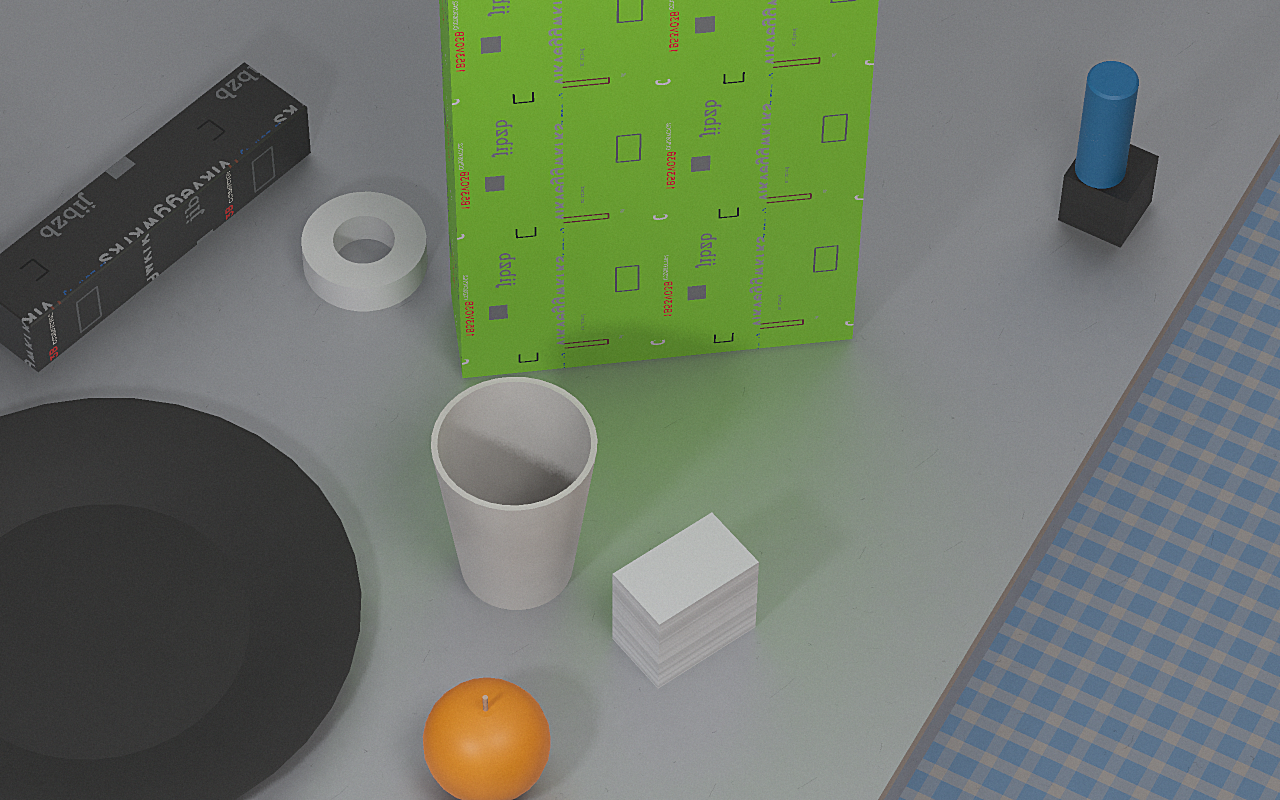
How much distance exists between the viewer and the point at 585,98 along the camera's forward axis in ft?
6.773

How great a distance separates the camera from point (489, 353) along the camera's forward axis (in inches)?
87.06

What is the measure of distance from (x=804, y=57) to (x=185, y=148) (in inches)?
14.79

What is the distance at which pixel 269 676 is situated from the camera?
2.104 m

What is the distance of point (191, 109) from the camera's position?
228.2cm

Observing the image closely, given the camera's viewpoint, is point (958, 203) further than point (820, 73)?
Yes

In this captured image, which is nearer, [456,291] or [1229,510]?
[456,291]

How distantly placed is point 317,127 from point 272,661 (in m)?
0.347

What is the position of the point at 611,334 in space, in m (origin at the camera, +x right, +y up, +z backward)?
(-0.014, 0.033, -2.212)

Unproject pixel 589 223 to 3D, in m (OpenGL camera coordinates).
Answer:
(-0.025, 0.087, -2.139)

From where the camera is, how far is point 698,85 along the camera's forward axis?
2.068 meters

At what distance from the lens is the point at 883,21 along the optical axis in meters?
2.376

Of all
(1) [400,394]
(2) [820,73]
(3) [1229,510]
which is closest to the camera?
(2) [820,73]

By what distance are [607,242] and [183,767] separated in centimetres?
33.3

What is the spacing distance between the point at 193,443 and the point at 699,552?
0.271 meters

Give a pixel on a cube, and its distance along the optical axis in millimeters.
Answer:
(1111, 203), 2259 millimeters

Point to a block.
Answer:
(684, 600)

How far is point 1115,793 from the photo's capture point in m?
2.821

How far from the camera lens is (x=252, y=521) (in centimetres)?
215.8
